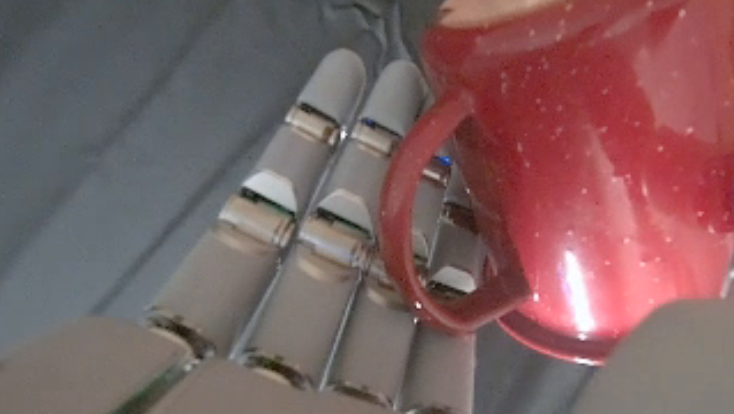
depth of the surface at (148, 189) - 533 millimeters
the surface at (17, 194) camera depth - 500 millimeters
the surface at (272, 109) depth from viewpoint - 543 millimeters
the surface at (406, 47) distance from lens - 563 millimeters
